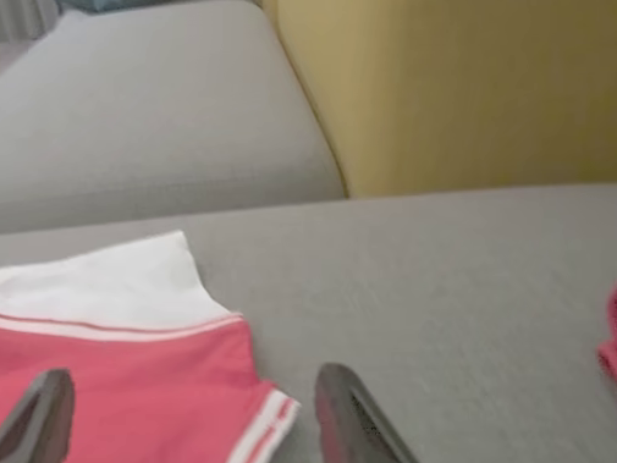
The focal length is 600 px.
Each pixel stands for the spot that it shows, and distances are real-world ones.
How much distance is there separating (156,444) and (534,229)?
300mm

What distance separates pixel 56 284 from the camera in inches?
13.71

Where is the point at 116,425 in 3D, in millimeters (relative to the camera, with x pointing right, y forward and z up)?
(-84, 249, -85)

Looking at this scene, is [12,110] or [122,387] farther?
[12,110]

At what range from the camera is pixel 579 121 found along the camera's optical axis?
0.604 meters

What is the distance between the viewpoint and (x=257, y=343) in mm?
312

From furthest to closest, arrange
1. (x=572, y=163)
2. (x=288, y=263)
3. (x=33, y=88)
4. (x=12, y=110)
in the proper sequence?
(x=33, y=88) > (x=12, y=110) > (x=572, y=163) > (x=288, y=263)

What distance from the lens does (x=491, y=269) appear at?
0.384 m

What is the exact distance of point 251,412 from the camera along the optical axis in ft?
0.833

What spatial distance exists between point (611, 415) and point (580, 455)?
30 millimetres

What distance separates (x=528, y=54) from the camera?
572 millimetres

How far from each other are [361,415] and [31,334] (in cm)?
26.0

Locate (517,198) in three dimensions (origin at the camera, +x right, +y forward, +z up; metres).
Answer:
(0.153, 0.499, 0.022)

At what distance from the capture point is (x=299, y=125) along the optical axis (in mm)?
767

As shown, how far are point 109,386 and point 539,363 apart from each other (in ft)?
0.675

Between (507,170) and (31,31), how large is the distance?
360.7cm

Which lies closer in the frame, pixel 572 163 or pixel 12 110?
pixel 572 163

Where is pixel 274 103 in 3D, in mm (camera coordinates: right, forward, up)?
(-48, 823, 164)

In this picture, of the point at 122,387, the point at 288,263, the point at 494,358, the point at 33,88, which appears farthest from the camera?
the point at 33,88

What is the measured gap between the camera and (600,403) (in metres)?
0.282

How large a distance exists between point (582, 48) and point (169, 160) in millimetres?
387

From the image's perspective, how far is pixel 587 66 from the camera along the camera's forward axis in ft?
1.909

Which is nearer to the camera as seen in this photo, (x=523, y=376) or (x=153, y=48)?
(x=523, y=376)
